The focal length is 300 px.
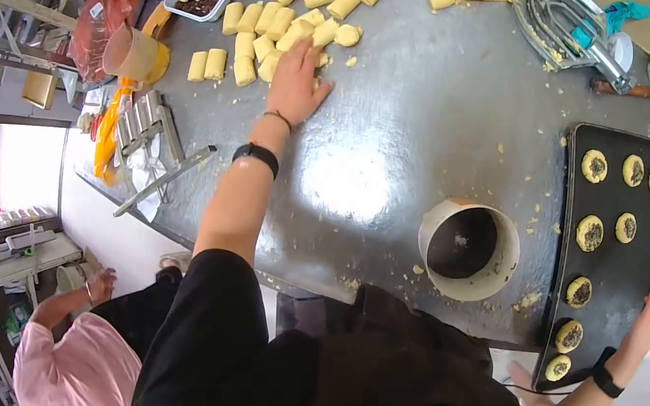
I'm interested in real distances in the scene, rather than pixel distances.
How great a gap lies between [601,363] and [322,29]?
2.403ft

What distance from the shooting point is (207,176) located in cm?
59.0

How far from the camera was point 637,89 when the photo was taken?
0.362m

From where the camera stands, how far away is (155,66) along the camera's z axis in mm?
559

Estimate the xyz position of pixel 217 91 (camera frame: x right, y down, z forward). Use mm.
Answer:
(-228, -221, 562)

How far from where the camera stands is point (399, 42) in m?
0.482

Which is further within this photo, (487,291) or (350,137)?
(350,137)

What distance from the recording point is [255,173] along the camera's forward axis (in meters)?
0.399

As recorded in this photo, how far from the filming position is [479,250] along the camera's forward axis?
1.586 feet

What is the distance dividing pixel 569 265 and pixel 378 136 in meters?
0.466

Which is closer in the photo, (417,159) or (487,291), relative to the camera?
(487,291)

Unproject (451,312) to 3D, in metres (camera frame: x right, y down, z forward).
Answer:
(0.238, 0.216, 0.521)

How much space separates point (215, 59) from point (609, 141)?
2.735ft

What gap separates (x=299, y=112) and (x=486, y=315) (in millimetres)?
516

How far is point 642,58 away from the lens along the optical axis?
1.165 feet

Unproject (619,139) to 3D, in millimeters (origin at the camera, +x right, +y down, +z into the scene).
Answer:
(608, -136, 392)

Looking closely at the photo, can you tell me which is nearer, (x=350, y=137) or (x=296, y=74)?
(x=296, y=74)

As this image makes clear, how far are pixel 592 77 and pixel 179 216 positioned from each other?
0.957 metres

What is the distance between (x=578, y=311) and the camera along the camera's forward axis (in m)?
0.443

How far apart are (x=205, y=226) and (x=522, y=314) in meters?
0.597

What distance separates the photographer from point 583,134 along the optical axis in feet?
1.370
